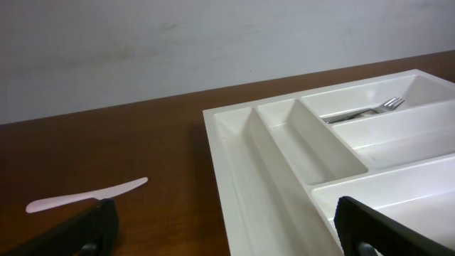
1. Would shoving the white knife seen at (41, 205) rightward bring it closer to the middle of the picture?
yes
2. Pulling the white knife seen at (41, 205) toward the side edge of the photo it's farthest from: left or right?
right
